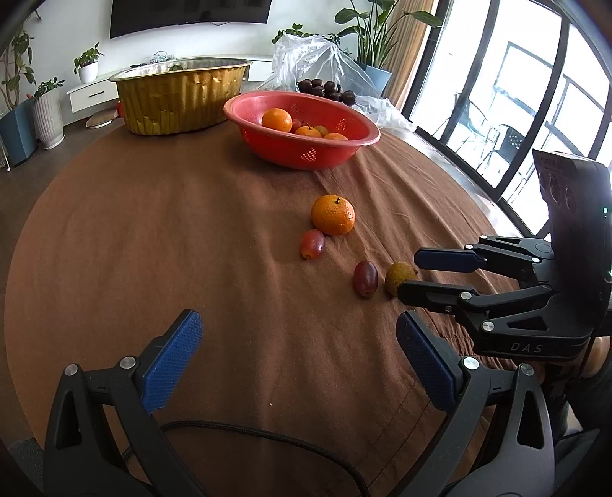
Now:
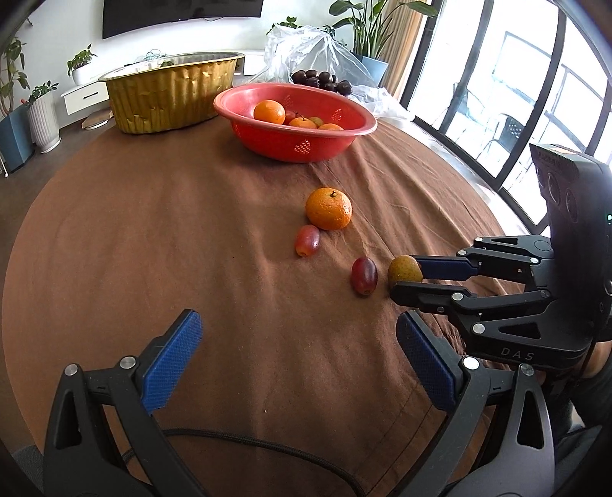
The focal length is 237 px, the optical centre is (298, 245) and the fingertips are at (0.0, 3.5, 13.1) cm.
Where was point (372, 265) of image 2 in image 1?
[373, 268]
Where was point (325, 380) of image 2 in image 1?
[328, 375]
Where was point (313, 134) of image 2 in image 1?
[318, 143]
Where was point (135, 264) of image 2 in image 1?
[145, 261]
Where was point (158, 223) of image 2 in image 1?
[167, 223]
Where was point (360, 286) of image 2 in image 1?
[362, 288]
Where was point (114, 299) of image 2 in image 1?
[123, 294]
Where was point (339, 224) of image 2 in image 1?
[342, 230]
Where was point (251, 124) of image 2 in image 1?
[259, 131]
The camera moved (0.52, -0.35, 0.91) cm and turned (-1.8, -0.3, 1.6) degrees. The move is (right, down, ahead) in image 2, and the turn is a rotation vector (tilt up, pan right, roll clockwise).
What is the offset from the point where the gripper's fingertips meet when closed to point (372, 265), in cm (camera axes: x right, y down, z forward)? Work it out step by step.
In image 1: (373, 268)
Lens distortion: small
Without the rotation = (373, 268) rotated by (1.8, 0.3, -1.6) degrees = (375, 258)
Parallax in y = 258 - 265 = -7 px, too small to triangulate
Depth by eye: about 16.1 cm
Right of the camera: about 5.2 cm
Down from the camera: about 1.4 cm
Offset = (right, down, depth) - fingertips = (5.2, 1.4, 16.1) - (0.0, 3.5, 13.1) = (5.2, -2.1, 3.0) cm
If I closed now, would that point be between the fingertips? no
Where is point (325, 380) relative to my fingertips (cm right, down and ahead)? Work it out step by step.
In image 1: (328, 375)
Lens distortion: too large to triangulate
Depth by eye: about 12.1 cm
Right of the camera: about 1.6 cm
Down from the camera: about 7.9 cm
Offset = (right, down, depth) - fingertips = (1.6, 7.9, 12.1) - (0.0, 3.5, 13.1) = (1.6, 4.4, -1.0) cm
If I closed now, would that point be between the fingertips? no
